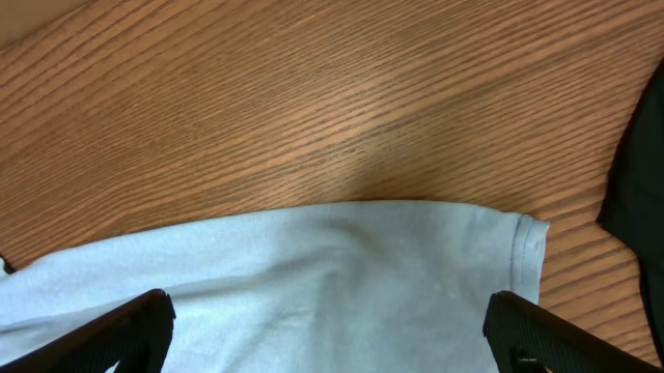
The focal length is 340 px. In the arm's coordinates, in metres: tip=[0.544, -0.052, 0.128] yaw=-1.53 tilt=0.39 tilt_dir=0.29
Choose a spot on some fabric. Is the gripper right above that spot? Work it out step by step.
Fabric: pixel (335, 288)
Where the gripper would land: (349, 227)
Offset right in the image ≈ -0.009 m
Offset up in the image ≈ -0.042 m
Image right, in the arm's axes = (cos(yaw), sin(yaw)) = (cos(-1.53), sin(-1.53)) = (0.041, -0.999)
Image up, in the arm's axes = (-sin(yaw), cos(yaw)) = (0.999, 0.041)
Move = offset right × image right + offset up × image up = -0.009 × (0.041, -0.999) + (-0.042) × (0.999, 0.041) = (-0.042, 0.007) m
Target = tip + move = (0.544, -0.052) + (-0.042, 0.007) = (0.502, -0.045) m
Length of the move = √((-0.042)² + 0.007²) = 0.043 m
Lined up (within 0.02 m)? 0.043 ≥ 0.02, so no
